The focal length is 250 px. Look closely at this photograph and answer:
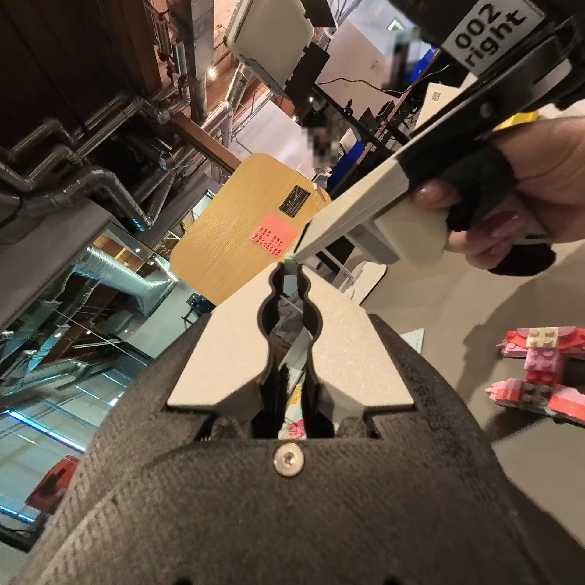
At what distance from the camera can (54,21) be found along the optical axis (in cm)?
203.8

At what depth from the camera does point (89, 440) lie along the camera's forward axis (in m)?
4.484

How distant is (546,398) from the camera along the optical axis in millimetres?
153

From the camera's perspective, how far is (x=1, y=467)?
126.16 inches

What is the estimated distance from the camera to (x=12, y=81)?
2057 mm

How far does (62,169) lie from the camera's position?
2355 millimetres

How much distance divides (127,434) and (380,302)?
413 millimetres

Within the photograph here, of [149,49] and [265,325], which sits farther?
[149,49]

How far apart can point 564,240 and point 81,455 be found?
19.834ft

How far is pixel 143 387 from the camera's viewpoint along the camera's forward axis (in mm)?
68

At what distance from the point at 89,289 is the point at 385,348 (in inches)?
192.32

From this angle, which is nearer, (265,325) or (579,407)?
(265,325)

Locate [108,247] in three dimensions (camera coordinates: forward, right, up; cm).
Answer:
(402.5, -302.1, 73.2)

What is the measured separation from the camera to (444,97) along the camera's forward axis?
1.360ft

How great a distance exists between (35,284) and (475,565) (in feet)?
10.779

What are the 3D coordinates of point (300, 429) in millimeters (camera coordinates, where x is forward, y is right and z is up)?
(378, 12, -211)

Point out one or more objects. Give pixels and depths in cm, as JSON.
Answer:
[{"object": "counter", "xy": [443, 300], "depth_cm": 29.7}, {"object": "tiny pale green brick", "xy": [290, 261], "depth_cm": 13.5}, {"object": "pink sticky note", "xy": [274, 235], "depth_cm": 53.0}]

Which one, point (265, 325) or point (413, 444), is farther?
point (265, 325)
